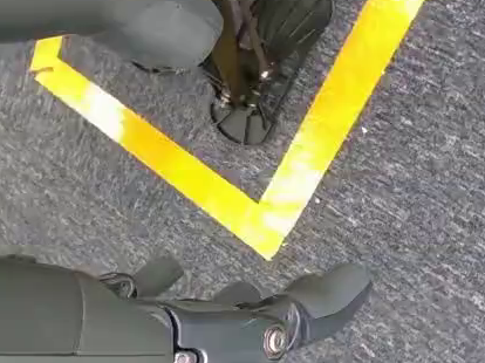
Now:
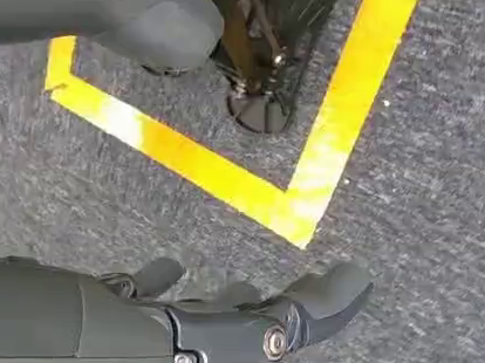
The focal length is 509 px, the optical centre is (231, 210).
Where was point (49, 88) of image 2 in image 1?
[35, 69]
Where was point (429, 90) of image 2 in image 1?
[405, 124]
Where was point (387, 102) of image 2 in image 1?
[364, 129]
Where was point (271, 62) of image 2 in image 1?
[257, 76]
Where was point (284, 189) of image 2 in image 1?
[256, 200]
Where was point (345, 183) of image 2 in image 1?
[315, 202]
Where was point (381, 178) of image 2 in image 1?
[350, 201]
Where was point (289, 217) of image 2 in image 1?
[259, 227]
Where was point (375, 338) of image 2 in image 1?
[327, 355]
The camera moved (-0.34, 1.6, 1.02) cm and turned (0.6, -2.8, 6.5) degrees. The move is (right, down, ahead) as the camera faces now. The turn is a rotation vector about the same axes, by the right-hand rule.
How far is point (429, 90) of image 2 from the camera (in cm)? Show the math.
Match in image 1: (405, 124)
Lens distortion: small
With the camera's turn undone = (405, 124) rotated by (-0.6, 2.8, -6.5) degrees = (422, 107)
Shift in y = 107 - 90 = 17 px
Pixels from centre = 107 - 210 = -103 px
Depth = (focal length * move down - pixels from centre * move ahead) / shift = (509 * 1.6 - (-103) * 1.02) / 17 = (814.4 - (-105.06)) / 17 = 919.46 / 17 = 54.1 cm
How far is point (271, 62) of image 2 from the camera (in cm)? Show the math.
Match in image 1: (257, 76)
Lens distortion: small
With the camera's turn undone = (257, 76) rotated by (-0.6, 2.8, -6.5) degrees = (267, 78)
Shift in y = 78 - 62 = 16 px
Pixels from centre = 78 - 210 = -132 px
Depth = (focal length * move down - pixels from centre * move ahead) / shift = (509 * 1.6 - (-132) * 1.02) / 16 = (814.4 - (-134.64)) / 16 = 949.04 / 16 = 59.3 cm
